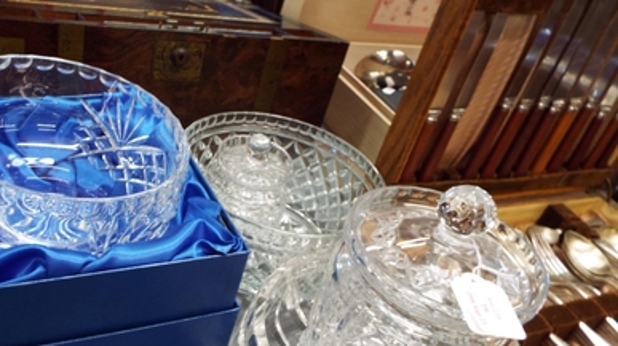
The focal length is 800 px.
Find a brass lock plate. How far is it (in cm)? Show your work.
Position in the image: (179, 59)
Edges: (154, 66), (205, 55)
Apparent size = √((205 - 154)² + (66 - 55)²) = 52 px
Actual size ≈ 5.0 cm
Depth = focal length · actual size / apparent size = 800 · 5.0 / 52 = 76.9 cm
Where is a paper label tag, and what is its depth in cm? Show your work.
Position in the image: (487, 308)
Edges: (457, 278), (522, 338)
Apparent size = √((522 - 457)² + (338 - 278)²) = 88 px
Actual size ≈ 5.1 cm
Depth = focal length · actual size / apparent size = 800 · 5.1 / 88 = 46.4 cm
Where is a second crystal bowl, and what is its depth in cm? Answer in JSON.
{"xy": [48, 155], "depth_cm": 61.5}
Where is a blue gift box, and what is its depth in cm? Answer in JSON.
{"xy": [45, 308], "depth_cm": 49.5}
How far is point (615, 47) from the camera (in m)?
0.77
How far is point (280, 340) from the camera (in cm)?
58.3
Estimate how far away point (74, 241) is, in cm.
51.0
